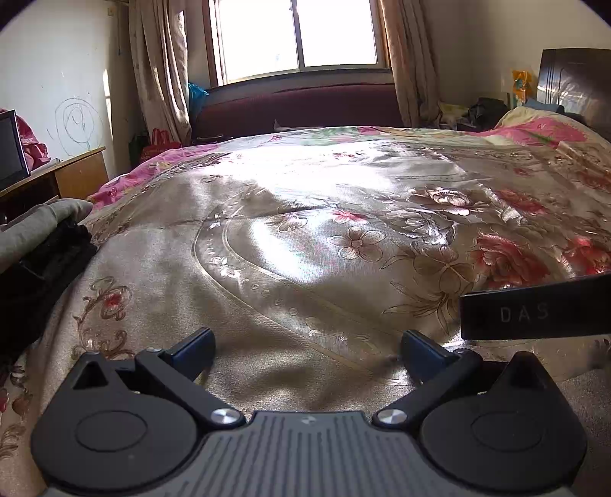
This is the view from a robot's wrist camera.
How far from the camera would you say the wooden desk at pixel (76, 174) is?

about 40.1 in

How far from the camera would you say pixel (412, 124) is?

about 72.4 in

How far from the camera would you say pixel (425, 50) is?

about 61.1 in

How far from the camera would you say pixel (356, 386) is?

about 5.1 in

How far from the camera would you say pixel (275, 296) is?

about 7.3 in

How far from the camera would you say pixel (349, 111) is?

about 74.2 in

